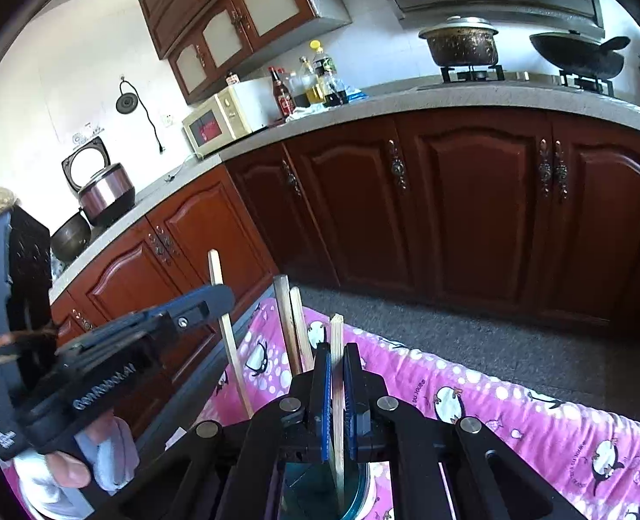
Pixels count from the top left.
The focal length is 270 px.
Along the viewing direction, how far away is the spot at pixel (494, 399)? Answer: Roughly 0.184 m.
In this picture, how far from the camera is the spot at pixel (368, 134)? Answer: Roughly 0.674 m.
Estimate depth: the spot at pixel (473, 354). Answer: Roughly 0.778 m.
